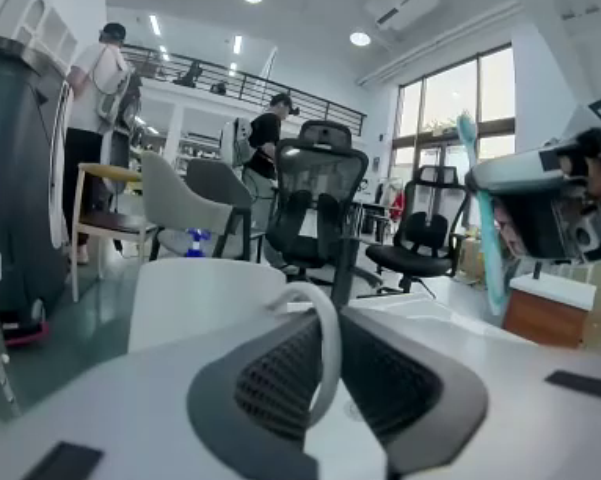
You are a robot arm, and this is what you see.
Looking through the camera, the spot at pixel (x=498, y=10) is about 1.94 metres away.
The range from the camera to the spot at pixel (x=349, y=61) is 5.17 metres.
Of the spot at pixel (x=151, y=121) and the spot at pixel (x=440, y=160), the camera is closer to the spot at pixel (x=440, y=160).
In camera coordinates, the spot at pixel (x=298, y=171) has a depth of 1.28 metres.
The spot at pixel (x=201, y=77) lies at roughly 4.85 metres from the camera.
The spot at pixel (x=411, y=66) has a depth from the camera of 4.34 metres.
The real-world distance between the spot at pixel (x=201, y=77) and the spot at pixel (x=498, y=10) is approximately 6.57 metres.
